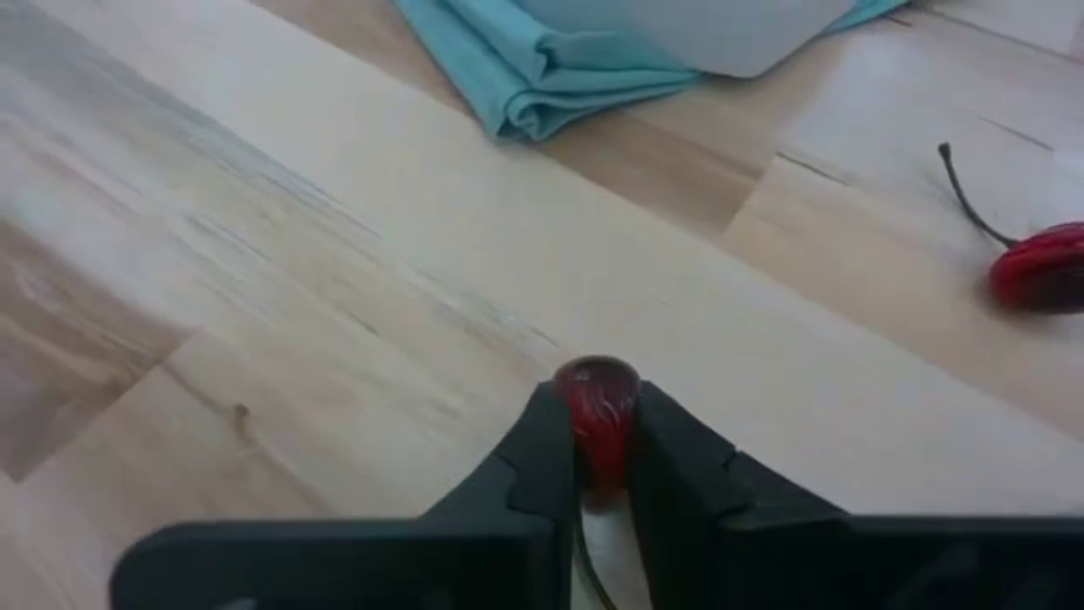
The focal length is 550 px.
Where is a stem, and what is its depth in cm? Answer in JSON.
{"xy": [971, 210], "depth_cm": 14.0}
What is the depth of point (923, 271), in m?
0.13
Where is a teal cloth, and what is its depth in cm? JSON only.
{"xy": [542, 70], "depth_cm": 13.7}
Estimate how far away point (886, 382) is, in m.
0.12
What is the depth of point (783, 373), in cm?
11.9
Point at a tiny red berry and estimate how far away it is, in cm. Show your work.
Pixel: (597, 407)
Edges: (589, 356), (625, 474)
Apparent size = sqrt((625 - 589)^2 + (474 - 356)^2) = 123 px
Actual size: about 2.2 cm
Distance from the camera = focal length * actual size / apparent size = 550 * 2.2 / 123 = 9.8 cm
